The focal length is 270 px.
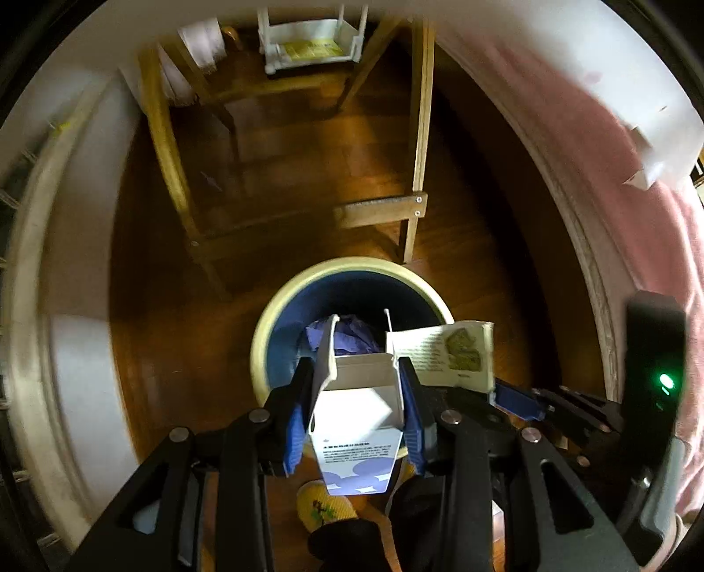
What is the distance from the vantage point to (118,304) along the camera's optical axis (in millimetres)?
444

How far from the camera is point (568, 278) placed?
0.38 m

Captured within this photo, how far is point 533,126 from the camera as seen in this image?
1.078 ft

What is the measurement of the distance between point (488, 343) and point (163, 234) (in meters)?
0.68

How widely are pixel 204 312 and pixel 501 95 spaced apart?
2.488 feet

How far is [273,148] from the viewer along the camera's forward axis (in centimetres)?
61.7

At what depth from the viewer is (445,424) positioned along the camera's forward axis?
0.07 metres

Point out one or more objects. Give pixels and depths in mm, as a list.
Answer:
- bin [352, 282]: 352 mm

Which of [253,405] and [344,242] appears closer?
[253,405]

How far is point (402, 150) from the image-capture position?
664 millimetres

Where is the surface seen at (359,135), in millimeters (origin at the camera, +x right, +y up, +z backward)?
(24, 450, -657)

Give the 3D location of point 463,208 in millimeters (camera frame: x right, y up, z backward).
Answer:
(294, 231, -631)

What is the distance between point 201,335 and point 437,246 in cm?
55.7

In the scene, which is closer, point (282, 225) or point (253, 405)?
point (282, 225)

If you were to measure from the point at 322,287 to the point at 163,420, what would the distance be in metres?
0.49

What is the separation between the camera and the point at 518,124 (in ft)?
1.19

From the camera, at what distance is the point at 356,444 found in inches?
3.94

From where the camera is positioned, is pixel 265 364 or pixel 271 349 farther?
pixel 271 349
